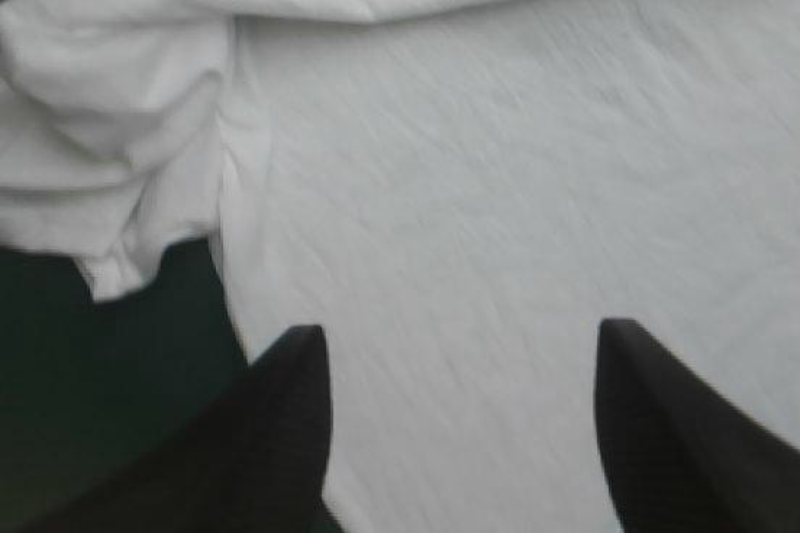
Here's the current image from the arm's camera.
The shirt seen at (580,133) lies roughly 252 mm from the fingertips.
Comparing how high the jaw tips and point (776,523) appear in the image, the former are higher.
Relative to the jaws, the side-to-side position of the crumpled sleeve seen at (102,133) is 156 mm to the left.
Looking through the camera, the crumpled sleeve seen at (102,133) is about 317 mm away.
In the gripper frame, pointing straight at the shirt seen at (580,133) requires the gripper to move down.
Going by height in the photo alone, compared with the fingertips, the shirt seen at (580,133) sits higher.
